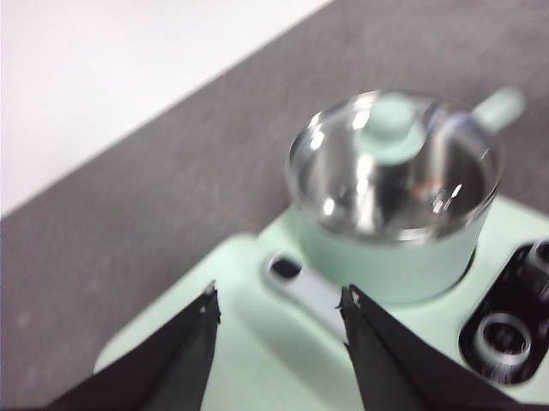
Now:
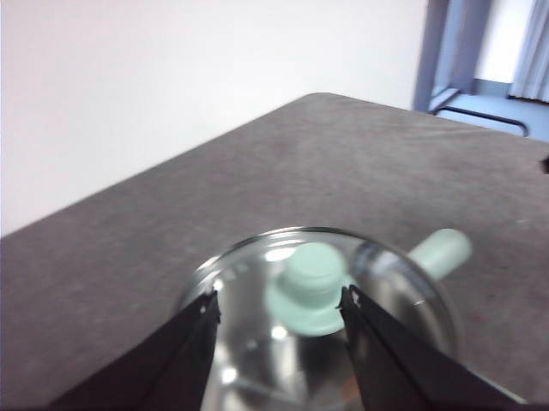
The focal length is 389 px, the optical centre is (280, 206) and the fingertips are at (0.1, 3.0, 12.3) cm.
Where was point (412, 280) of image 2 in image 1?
[471, 136]
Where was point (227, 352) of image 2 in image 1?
[327, 197]
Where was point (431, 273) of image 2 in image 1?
[488, 127]
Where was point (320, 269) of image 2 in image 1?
[397, 114]
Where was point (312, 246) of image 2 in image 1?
[389, 100]
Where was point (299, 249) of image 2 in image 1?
[379, 103]
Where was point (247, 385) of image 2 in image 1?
[341, 217]
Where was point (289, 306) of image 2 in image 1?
[375, 142]
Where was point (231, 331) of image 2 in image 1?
[327, 183]
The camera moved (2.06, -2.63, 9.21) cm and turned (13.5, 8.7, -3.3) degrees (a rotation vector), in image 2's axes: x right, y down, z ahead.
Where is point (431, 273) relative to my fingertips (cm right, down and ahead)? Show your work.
In image 1: (488, 127)
Lens distortion: small
Without the rotation = (488, 127) rotated by (-13.5, -8.7, 3.3) degrees = (416, 231)
Disparity in y = 231 - 273 = -42 px
Pixels from centre = 231 - 206 = 25 px
Depth = (focal length * move down - pixels from centre * move ahead) / disparity = (389 * (-2.63) - 25 * 9.21) / (-42) = (-1023.07 - 230.25) / (-42) = -1253.32 / (-42) = 29.8 cm
Right of the camera = (x - centre x) * depth / focal length = (431 - 280) * 29.8 / 389 = 11.6 cm
Down from the camera = (y - centre y) * depth / focal length = (273 - 206) * 29.8 / 389 = 5.1 cm
Offset = (right, down, depth) - fingertips = (11.6, 5.1, 29.8) - (0.1, 3.0, 12.3) = (11.5, 2.1, 17.5) cm
Between the fingers? no
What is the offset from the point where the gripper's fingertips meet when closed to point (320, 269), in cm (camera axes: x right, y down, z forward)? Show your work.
In image 1: (397, 114)
Lens distortion: small
Without the rotation = (397, 114) rotated by (-13.5, -8.7, 3.3) degrees = (335, 214)
Disparity in y = 214 - 269 = -55 px
Pixels from centre = 214 - 206 = 8 px
Depth = (focal length * move down - pixels from centre * move ahead) / disparity = (389 * (-2.63) - 8 * 9.21) / (-55) = (-1023.07 - 73.68) / (-55) = -1096.75 / (-55) = 19.9 cm
Right of the camera = (x - centre x) * depth / focal length = (320 - 280) * 19.9 / 389 = 2.0 cm
Down from the camera = (y - centre y) * depth / focal length = (269 - 206) * 19.9 / 389 = 3.2 cm
Offset = (right, down, depth) - fingertips = (2.0, 3.2, 19.9) - (0.1, 3.0, 12.3) = (1.9, 0.2, 7.6) cm
Between the fingers? no
